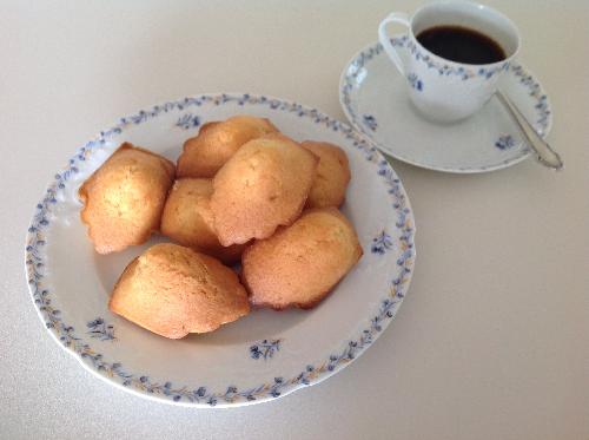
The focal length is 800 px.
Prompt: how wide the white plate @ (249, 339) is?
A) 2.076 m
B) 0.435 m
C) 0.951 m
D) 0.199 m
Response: D) 0.199 m

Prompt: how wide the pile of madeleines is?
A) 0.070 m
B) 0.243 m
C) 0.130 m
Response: C) 0.130 m

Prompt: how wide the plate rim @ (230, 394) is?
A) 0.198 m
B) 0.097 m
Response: A) 0.198 m

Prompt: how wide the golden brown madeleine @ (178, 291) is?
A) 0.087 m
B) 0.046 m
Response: B) 0.046 m

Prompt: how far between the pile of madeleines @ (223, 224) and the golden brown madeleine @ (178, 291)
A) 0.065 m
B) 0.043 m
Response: B) 0.043 m

